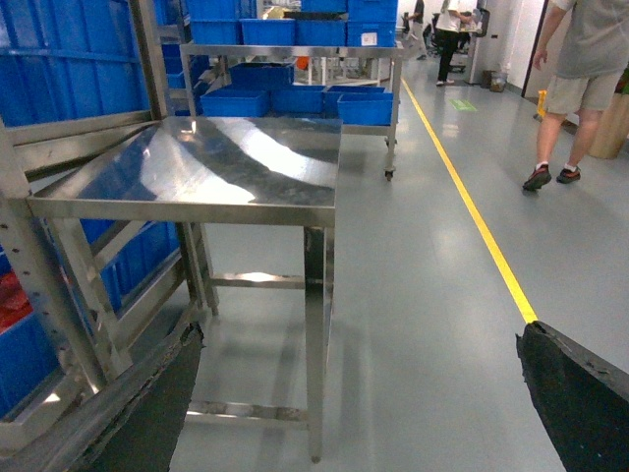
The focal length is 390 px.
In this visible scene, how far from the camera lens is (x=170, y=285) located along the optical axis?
1.418 metres

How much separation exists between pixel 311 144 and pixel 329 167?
0.172 metres

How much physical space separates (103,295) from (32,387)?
267 mm

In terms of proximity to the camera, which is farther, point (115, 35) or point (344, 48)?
point (344, 48)

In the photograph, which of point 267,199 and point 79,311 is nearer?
point 267,199

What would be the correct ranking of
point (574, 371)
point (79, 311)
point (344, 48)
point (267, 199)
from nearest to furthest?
point (574, 371) < point (267, 199) < point (79, 311) < point (344, 48)

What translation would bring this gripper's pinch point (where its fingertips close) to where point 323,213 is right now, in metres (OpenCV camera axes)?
(-0.003, -0.074, 0.559)

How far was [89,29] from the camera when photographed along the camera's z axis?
3.170ft

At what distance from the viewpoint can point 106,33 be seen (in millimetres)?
1023

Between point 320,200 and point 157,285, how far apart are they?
0.870 m

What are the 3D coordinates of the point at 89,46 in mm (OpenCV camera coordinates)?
(-568, -490, 975)

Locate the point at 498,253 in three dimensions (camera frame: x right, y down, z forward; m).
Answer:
(0.934, 0.046, 2.058)

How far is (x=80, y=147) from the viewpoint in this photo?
83.7 cm

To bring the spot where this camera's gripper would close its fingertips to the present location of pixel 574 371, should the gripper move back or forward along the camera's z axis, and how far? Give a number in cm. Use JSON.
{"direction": "back", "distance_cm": 2.0}

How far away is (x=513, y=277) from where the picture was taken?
6.125 ft

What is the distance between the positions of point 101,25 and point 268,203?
0.752 m

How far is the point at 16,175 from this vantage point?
661 millimetres

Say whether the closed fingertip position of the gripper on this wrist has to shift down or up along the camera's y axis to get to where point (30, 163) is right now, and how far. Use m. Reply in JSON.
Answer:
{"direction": "up", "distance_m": 0.167}

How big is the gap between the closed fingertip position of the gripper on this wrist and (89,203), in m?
0.711

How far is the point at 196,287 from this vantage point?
1522mm

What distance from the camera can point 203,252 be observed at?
4.705ft

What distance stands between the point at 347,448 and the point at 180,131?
99.9 centimetres

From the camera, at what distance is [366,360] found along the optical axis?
140.6 cm

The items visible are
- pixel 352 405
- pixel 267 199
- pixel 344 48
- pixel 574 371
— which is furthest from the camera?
pixel 344 48

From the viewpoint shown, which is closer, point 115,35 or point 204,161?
point 204,161

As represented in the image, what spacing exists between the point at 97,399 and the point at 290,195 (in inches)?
25.31

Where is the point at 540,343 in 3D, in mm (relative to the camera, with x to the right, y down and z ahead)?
(52, 23, 93)
